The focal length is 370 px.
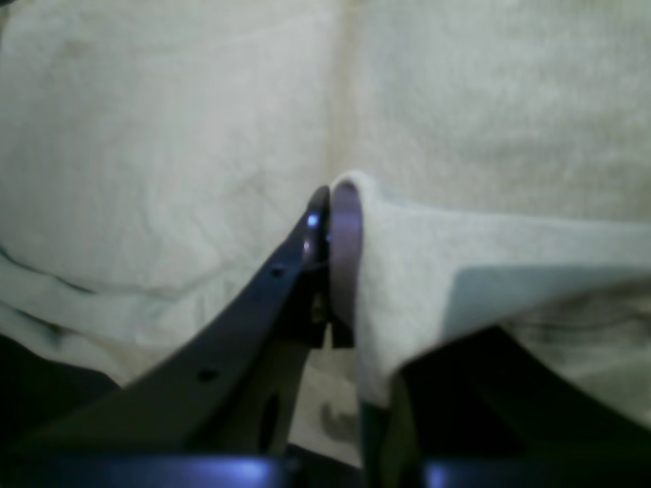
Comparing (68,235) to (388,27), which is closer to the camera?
(388,27)

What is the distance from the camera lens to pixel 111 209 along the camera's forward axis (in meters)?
0.300

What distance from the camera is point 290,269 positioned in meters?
0.087

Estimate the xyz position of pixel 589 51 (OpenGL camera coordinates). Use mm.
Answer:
(112, 82, -149)

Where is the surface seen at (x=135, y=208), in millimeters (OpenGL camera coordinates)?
(-140, 26, -287)

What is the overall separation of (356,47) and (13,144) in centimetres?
36.5

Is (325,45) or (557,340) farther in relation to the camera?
(325,45)

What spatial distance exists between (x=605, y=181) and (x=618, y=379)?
7.8 centimetres

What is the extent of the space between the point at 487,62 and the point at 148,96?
0.787 ft

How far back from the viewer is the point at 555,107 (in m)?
0.154

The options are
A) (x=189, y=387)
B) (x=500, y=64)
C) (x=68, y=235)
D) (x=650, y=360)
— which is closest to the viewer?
(x=189, y=387)

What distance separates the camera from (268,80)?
234mm

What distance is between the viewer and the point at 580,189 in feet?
0.491

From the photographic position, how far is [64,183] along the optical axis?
33.5 cm

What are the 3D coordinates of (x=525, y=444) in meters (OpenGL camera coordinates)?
(0.025, -0.025, -0.045)

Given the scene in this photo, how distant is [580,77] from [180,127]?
0.242 metres

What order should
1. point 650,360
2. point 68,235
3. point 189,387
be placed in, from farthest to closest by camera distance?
point 68,235 > point 650,360 > point 189,387

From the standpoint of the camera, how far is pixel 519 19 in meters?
0.163

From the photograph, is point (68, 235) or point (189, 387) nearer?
point (189, 387)

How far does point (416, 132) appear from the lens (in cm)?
18.6

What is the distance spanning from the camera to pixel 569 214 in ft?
0.496

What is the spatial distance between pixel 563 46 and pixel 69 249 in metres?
0.366

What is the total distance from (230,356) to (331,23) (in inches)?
8.27
